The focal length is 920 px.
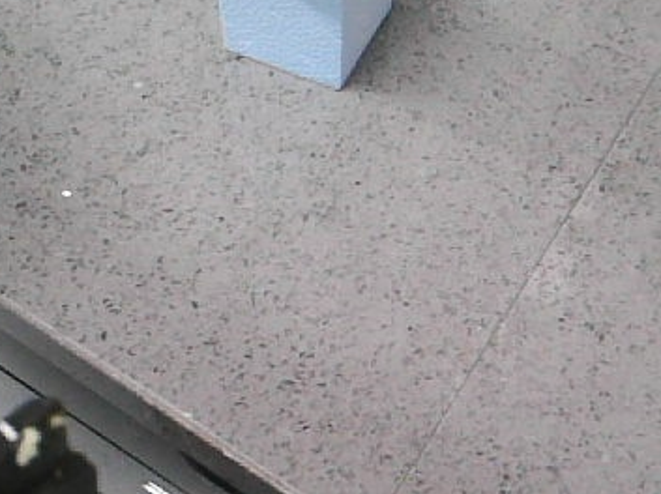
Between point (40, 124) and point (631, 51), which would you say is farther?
point (631, 51)

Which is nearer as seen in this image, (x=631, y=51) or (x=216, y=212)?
(x=216, y=212)

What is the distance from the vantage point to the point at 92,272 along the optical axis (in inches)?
14.25

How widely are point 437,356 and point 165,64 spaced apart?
0.184m

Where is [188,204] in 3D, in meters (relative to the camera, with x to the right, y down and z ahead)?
(-0.058, -0.017, 0.378)

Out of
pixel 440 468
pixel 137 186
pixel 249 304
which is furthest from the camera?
pixel 137 186

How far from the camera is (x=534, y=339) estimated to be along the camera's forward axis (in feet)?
1.147

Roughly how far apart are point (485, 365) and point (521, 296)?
0.033 m

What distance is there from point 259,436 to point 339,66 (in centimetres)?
16.4

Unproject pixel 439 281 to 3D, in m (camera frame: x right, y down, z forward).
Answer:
(0.043, 0.014, 0.362)

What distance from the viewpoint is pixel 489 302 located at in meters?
0.358

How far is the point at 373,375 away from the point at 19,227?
15.3cm

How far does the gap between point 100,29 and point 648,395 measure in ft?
0.940

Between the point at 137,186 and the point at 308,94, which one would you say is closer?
the point at 137,186

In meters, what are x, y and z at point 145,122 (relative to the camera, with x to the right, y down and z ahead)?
(-0.080, -0.054, 0.401)

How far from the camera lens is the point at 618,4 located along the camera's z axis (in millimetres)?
444

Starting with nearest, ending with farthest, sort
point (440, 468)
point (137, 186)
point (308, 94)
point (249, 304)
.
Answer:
point (440, 468), point (249, 304), point (137, 186), point (308, 94)

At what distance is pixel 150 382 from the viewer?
33.8 centimetres

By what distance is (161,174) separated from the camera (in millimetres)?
386

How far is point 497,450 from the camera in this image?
327 millimetres

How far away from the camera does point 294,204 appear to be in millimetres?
379

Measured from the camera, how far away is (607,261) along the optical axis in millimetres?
368

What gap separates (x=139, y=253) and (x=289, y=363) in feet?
0.250
